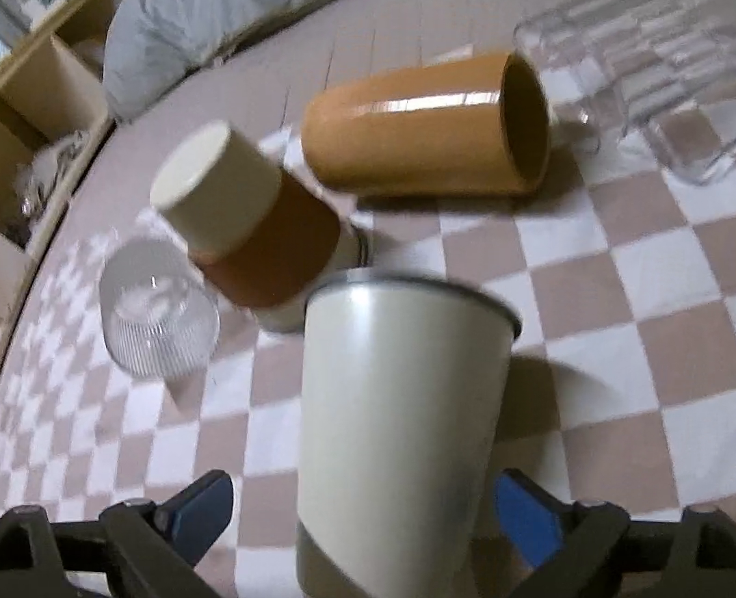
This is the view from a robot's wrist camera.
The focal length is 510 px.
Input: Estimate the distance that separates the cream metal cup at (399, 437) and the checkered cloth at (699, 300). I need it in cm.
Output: That's roughly 13.9 centimeters.
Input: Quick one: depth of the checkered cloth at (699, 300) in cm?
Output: Close to 17.3 centimeters.
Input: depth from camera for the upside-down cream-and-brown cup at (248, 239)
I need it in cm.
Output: Estimated at 23.7 centimeters.
